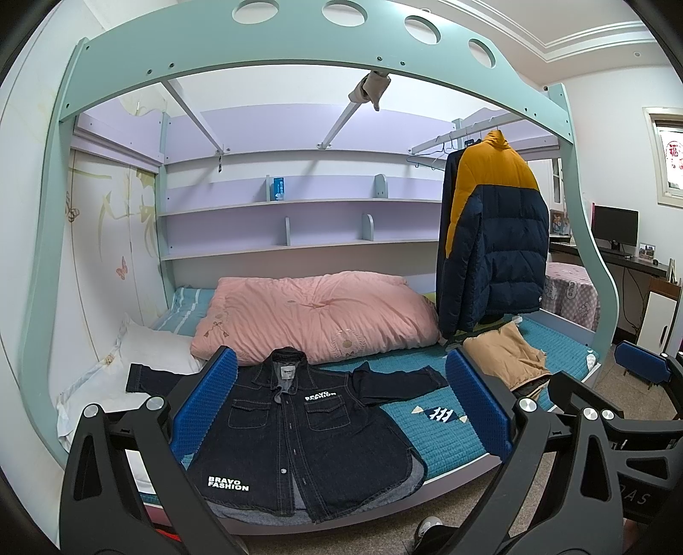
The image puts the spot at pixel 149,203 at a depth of 1.037 m.
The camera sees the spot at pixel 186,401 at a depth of 0.078 m.
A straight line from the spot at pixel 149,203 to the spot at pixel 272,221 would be 0.696 m long.
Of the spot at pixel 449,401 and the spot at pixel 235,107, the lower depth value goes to the spot at pixel 449,401.
